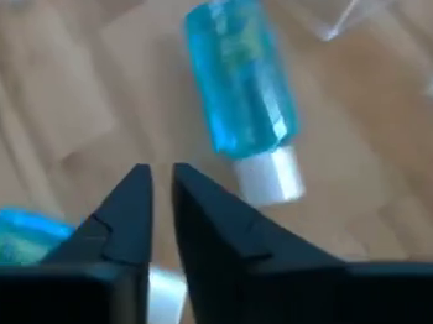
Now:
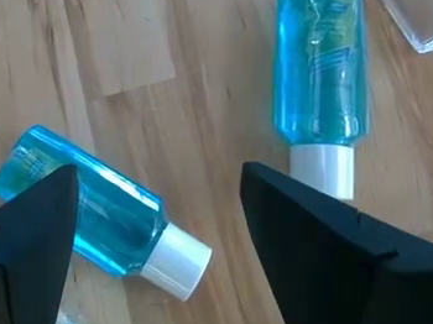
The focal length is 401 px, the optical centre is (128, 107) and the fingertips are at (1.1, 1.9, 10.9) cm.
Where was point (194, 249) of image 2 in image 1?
[172, 289]
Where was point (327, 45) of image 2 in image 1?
[239, 59]
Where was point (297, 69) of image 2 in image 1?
[219, 89]
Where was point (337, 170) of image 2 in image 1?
[277, 173]
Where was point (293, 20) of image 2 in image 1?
[204, 45]
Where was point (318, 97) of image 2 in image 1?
[245, 109]
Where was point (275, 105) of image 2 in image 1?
[211, 127]
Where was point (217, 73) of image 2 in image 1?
[153, 113]
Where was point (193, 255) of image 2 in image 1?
[174, 296]
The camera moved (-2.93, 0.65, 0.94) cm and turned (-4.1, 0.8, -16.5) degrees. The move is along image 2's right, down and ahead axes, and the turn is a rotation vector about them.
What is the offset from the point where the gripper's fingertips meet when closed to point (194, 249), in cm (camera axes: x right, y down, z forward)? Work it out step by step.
In image 1: (172, 289)
Lens distortion: small
With the camera's turn undone = (172, 289) rotated by (4.1, -0.8, 16.5) degrees = (117, 260)
Parallax in x = 117 − 194 = -77 px
Pixels from centre = 117 − 128 = -11 px
Depth = (focal length × move right − pixels from centre × move ahead) ÷ parallax = (401 × (-2.93) − (-11) × 0.94) ÷ (-77) = (-1174.93 − (-10.34)) ÷ (-77) = -1164.59 ÷ (-77) = 15.1 cm
Right of the camera = (x − centre x) × depth ÷ focal length = (194 − 128) × 15.1 ÷ 401 = 2.5 cm
Down from the camera = (y − centre y) × depth ÷ focal length = (249 − 107) × 15.1 ÷ 401 = 5.3 cm
Offset = (right, down, depth) − fingertips = (2.5, 5.3, 15.1) − (1.1, 1.9, 10.9) = (1.4, 3.4, 4.2) cm
Is that point where the fingertips would close? no
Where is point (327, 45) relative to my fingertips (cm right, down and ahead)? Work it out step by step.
In image 1: (239, 59)
Lens distortion: small
With the camera's turn undone = (239, 59) rotated by (4.1, -0.8, 16.5) degrees = (247, 63)
Parallax in x = 247 − 327 = -80 px
Pixels from centre = 247 − 128 = 119 px
Depth = (focal length × move right − pixels from centre × move ahead) ÷ parallax = (401 × (-2.93) − 119 × 0.94) ÷ (-80) = (-1174.93 − 111.86) ÷ (-80) = -1286.79 ÷ (-80) = 16.1 cm
Right of the camera = (x − centre x) × depth ÷ focal length = (327 − 128) × 16.1 ÷ 401 = 8.0 cm
Down from the camera = (y − centre y) × depth ÷ focal length = (45 − 107) × 16.1 ÷ 401 = -2.5 cm
Offset = (right, down, depth) − fingertips = (8.0, -2.5, 16.1) − (1.1, 1.9, 10.9) = (6.9, -4.4, 5.2) cm
Is that point where the fingertips would close? no
